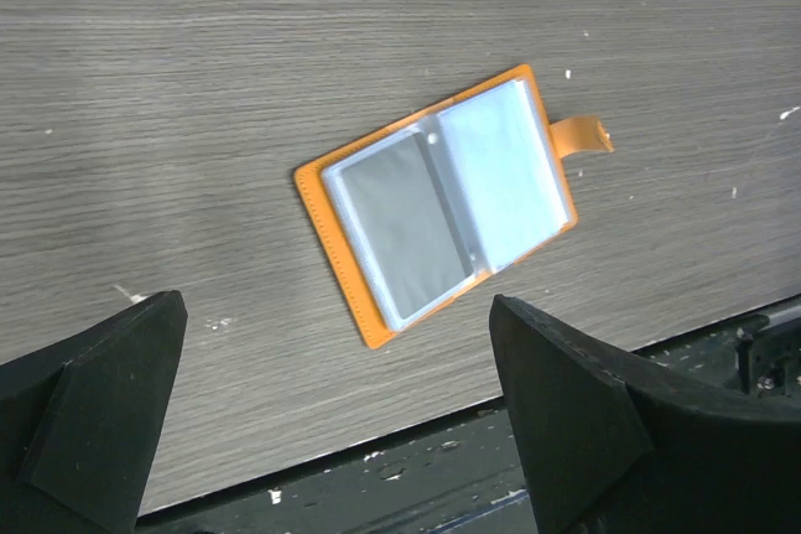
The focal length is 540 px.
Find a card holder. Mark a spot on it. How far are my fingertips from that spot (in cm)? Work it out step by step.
Where the fingertips would meet: pixel (334, 304), depth ≈ 14.9 cm
Card holder: pixel (438, 198), depth ≈ 28.5 cm
Ahead = object depth - fingertip depth = 28.5 - 14.9 = 13.6 cm
Right of the fingertips ≈ 5.3 cm
Down from the fingertips ≈ -3.9 cm
Total distance = √(ahead² + right² + down²) = √(13.6² + 5.3² + (-3.9)²) = 15.1 cm
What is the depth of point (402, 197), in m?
0.278
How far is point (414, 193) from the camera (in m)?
0.280
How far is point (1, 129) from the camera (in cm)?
21.4
